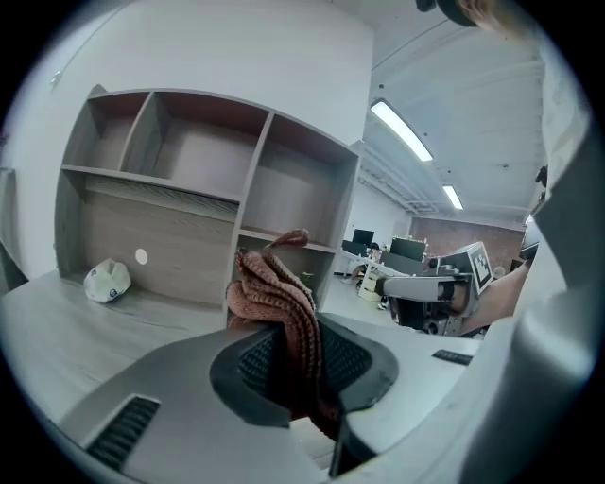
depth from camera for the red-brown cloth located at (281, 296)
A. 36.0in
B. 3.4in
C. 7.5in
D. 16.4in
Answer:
B. 3.4in
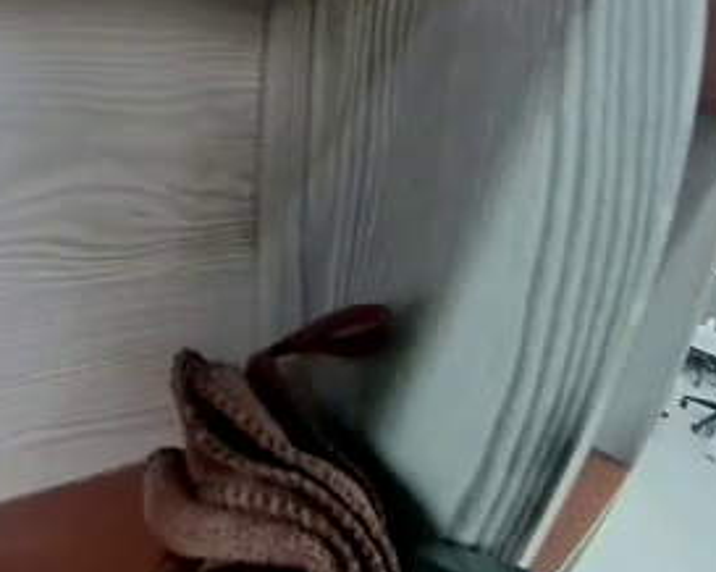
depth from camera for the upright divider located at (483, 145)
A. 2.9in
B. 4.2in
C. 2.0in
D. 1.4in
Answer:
A. 2.9in
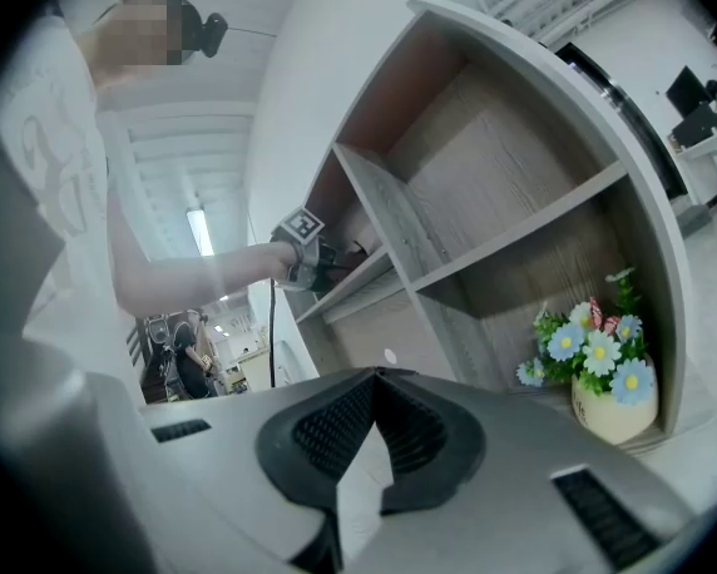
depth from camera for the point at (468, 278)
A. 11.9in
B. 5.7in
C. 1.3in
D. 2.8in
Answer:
A. 11.9in
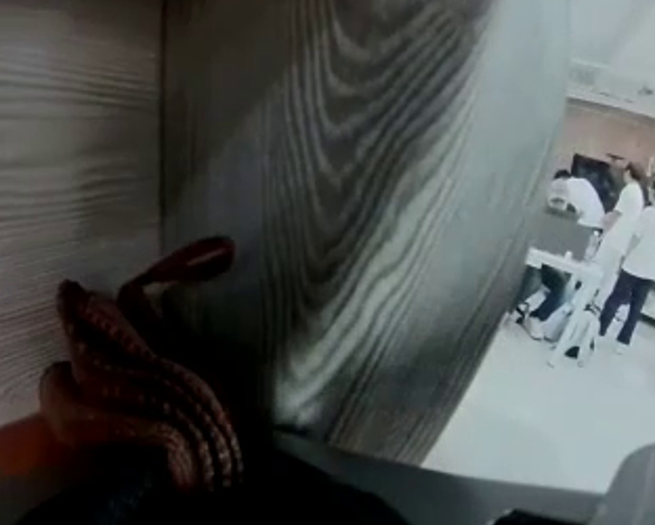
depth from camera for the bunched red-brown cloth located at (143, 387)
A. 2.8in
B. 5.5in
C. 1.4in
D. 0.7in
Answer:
A. 2.8in
